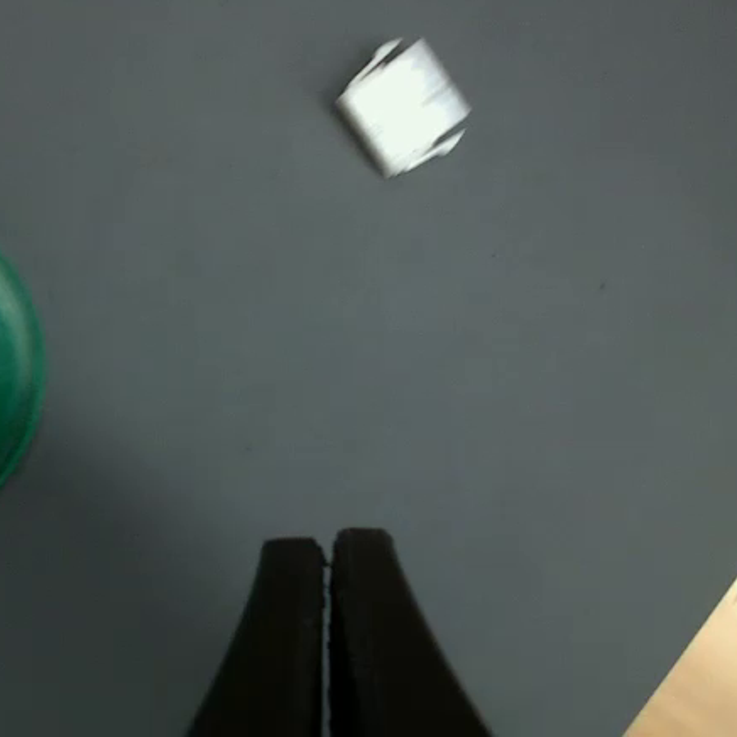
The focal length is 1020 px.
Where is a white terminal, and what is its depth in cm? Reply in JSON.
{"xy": [401, 105], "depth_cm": 26.2}
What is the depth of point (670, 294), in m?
0.286
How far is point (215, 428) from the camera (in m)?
0.272
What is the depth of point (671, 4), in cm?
28.3
